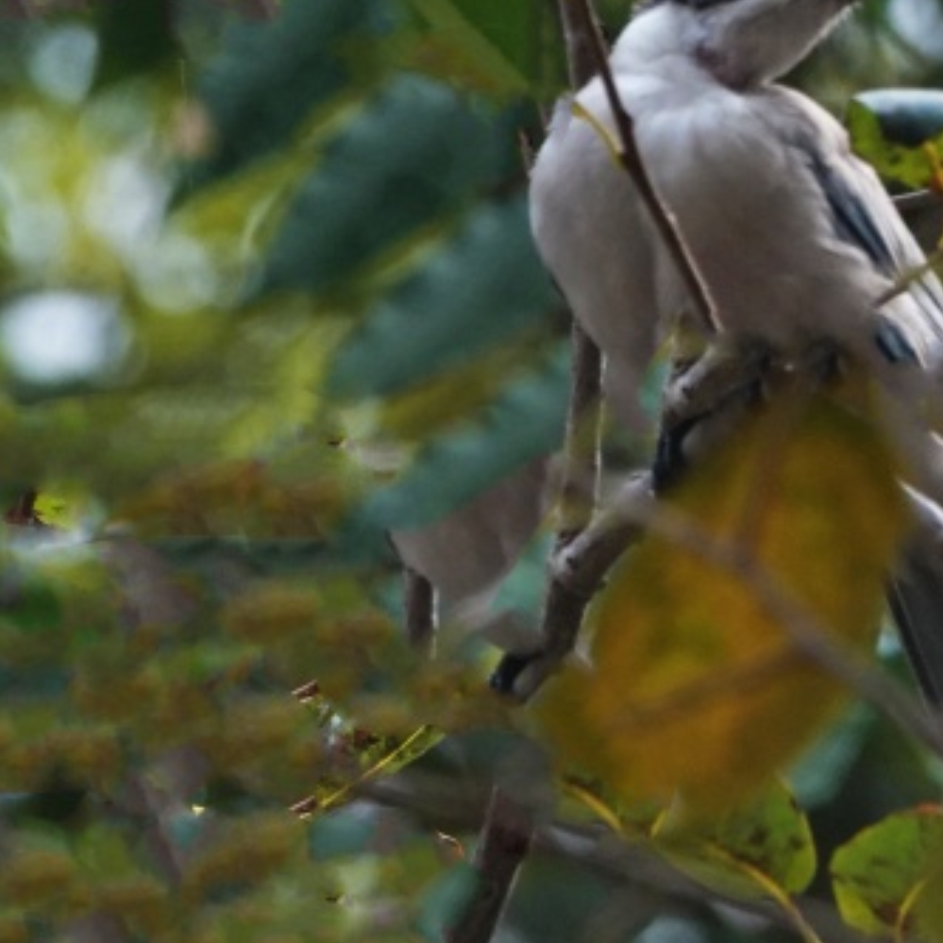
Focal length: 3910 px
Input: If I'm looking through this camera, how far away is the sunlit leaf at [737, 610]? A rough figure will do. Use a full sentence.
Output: From the viewpoint of this photo, the sunlit leaf at [737, 610] is 29 in away.
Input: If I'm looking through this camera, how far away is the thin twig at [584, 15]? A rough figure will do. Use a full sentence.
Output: From the viewpoint of this photo, the thin twig at [584, 15] is 29 in away.
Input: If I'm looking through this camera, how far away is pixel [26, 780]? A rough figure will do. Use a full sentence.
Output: From the viewpoint of this photo, pixel [26, 780] is 27 in away.
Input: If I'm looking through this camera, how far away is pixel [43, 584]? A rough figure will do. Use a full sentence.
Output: From the viewpoint of this photo, pixel [43, 584] is 27 in away.
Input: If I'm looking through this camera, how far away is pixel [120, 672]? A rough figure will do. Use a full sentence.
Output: From the viewpoint of this photo, pixel [120, 672] is 28 in away.
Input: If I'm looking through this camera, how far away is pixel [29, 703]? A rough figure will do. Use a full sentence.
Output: From the viewpoint of this photo, pixel [29, 703] is 27 in away.
